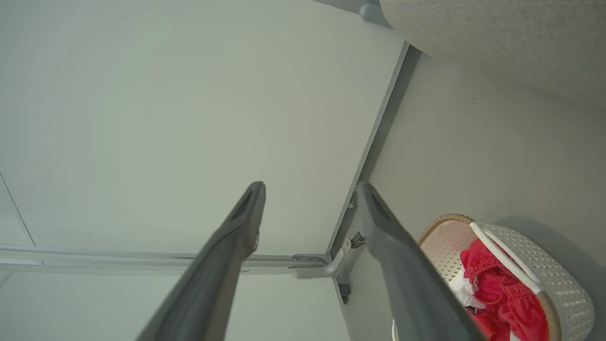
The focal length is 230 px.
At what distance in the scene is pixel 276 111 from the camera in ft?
2.379

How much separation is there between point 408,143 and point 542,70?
0.565 m

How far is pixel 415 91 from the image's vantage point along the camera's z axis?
2.355 feet

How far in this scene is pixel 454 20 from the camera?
8.48 inches

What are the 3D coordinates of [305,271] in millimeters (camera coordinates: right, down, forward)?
(13, 413, 946)

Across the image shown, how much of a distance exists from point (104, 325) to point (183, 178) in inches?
19.05

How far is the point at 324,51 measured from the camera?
658 millimetres

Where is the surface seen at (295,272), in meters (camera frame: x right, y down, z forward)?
(-0.027, 0.413, 0.938)

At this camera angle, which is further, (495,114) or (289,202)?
(289,202)

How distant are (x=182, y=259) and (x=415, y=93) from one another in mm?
1040

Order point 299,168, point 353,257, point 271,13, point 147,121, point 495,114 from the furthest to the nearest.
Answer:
1. point 353,257
2. point 299,168
3. point 147,121
4. point 271,13
5. point 495,114

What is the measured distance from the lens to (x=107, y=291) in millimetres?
730

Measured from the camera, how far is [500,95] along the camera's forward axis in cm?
46.3

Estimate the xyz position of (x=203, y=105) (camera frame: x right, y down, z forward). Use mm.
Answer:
(-290, -189, 684)

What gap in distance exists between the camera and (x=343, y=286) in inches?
39.43

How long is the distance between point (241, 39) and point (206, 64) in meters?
0.117

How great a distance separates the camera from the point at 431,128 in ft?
2.106

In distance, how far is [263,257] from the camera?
3.365 feet

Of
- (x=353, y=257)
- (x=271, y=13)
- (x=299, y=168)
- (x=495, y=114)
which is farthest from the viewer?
(x=353, y=257)

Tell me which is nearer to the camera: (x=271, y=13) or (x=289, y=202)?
(x=271, y=13)

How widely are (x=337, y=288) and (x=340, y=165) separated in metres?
0.502

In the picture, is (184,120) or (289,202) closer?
(184,120)

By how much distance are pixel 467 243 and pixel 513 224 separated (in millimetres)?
86
